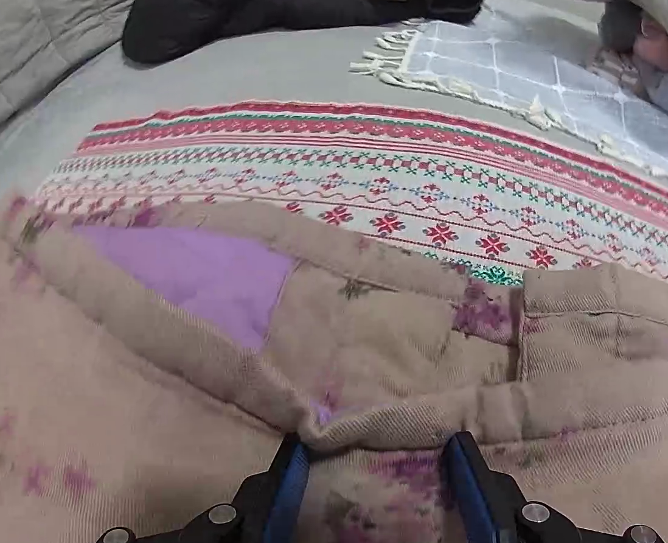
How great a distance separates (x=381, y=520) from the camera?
83mm

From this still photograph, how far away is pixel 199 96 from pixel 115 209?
0.536ft

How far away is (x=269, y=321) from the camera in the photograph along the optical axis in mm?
139

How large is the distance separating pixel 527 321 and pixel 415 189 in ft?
0.325

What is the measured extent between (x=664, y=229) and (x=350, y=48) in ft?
1.176

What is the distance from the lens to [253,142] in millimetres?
247

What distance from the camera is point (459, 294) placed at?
0.485 feet

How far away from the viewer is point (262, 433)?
104 millimetres

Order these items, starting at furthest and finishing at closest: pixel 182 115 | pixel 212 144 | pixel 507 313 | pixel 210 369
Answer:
pixel 182 115 → pixel 212 144 → pixel 507 313 → pixel 210 369

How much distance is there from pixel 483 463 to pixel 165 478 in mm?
94

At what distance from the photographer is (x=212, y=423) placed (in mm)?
107

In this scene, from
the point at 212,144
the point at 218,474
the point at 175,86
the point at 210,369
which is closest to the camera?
the point at 218,474

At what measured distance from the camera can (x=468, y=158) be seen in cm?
21.6

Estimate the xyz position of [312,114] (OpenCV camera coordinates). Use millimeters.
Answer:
(-19, -120, 266)

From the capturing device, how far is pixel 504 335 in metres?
0.130

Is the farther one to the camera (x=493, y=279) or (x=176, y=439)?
(x=493, y=279)

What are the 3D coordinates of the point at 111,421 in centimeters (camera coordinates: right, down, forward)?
(-8.0, 4.7, 10.7)

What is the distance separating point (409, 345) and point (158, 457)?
0.312ft

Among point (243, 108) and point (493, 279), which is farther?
point (243, 108)

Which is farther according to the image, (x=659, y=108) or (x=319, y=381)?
(x=659, y=108)

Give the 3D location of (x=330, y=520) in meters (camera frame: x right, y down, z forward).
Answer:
(-0.003, 0.068, 0.086)

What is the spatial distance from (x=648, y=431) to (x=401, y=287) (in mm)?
111

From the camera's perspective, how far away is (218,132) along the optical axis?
0.268 metres
